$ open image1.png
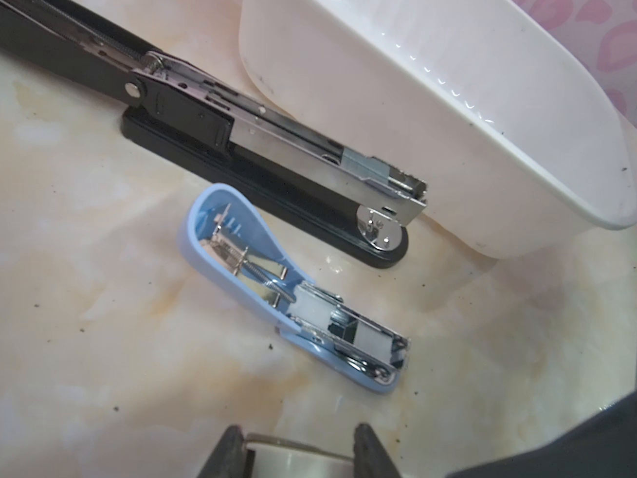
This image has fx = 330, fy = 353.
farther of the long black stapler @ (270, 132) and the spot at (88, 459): The long black stapler @ (270, 132)
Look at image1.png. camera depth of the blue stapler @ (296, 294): 0.13 m
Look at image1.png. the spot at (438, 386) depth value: 0.16 m
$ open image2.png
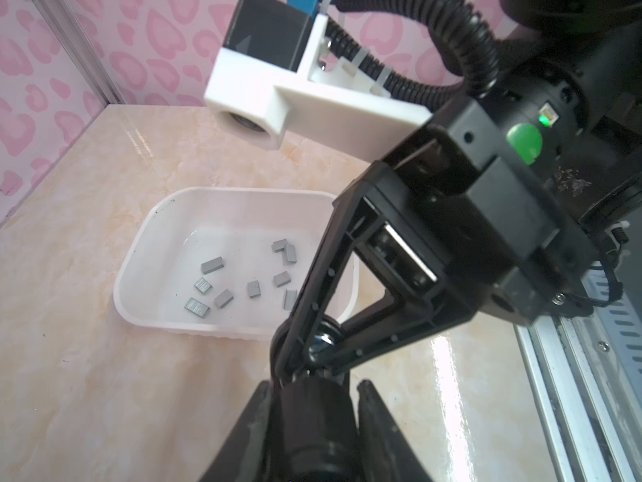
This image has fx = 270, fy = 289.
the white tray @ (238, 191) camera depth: 0.33 m
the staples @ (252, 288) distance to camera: 0.32 m
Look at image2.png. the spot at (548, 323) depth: 0.30 m
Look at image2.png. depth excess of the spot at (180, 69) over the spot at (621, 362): 0.27 m
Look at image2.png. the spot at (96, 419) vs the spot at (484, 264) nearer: The spot at (484, 264)
